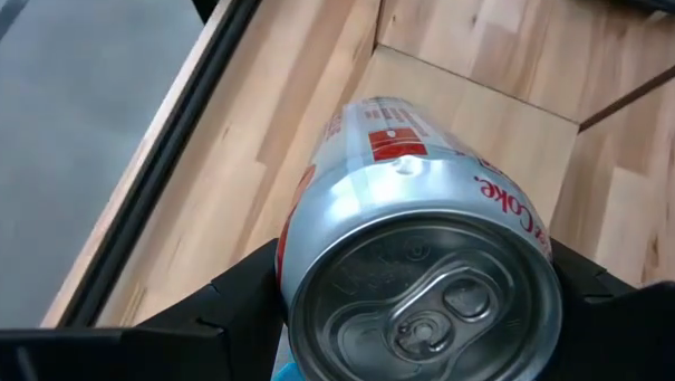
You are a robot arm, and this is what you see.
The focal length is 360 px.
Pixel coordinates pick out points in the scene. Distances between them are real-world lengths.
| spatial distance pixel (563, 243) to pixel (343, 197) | 34.4cm |
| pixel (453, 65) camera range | 38.3cm |
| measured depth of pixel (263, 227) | 34.0cm |
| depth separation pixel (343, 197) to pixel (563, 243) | 26.6cm |
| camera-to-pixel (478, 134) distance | 31.5cm |
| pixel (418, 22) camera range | 39.6cm |
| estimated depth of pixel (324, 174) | 8.1cm |
